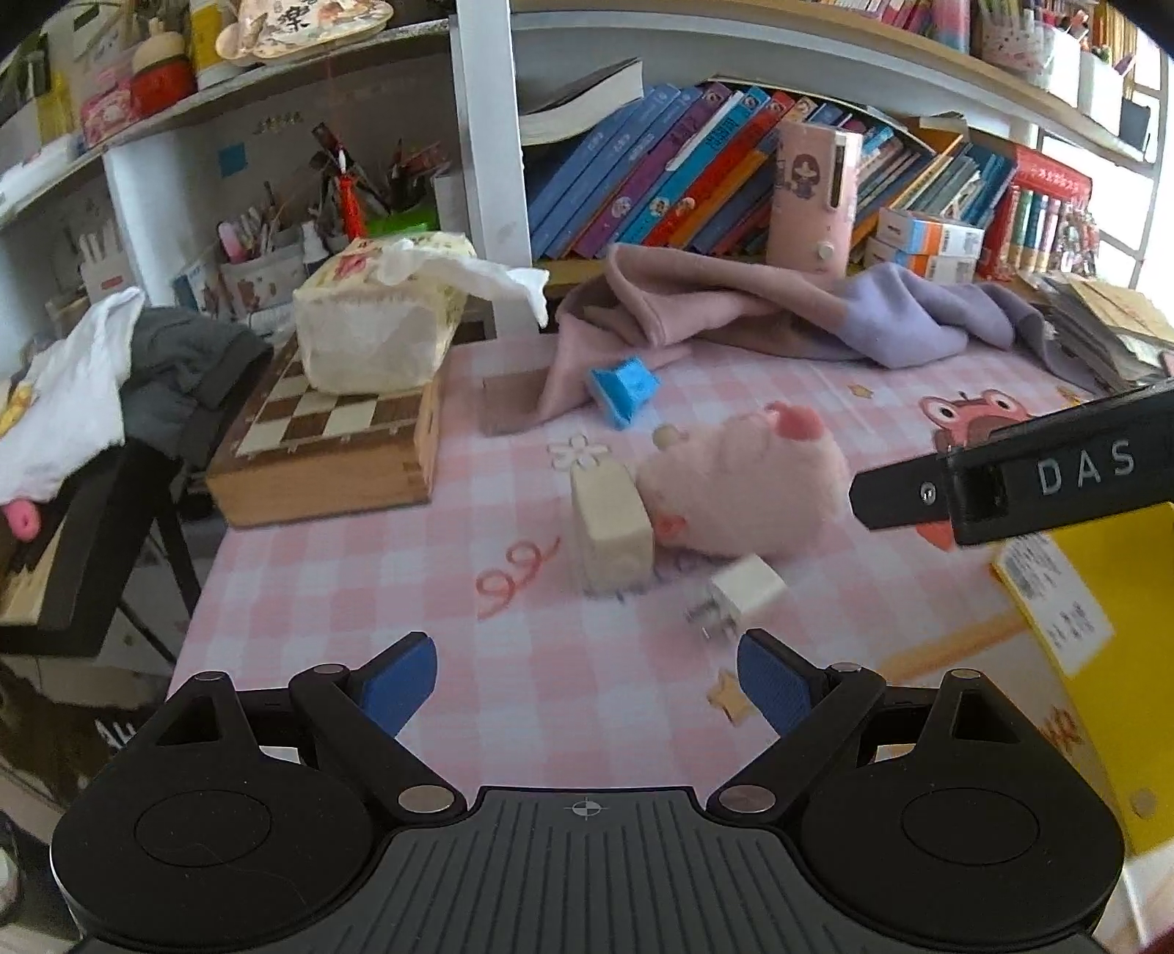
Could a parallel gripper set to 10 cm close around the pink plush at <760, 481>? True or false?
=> true
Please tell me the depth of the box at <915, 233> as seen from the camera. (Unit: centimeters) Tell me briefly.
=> Depth: 45.5 cm.
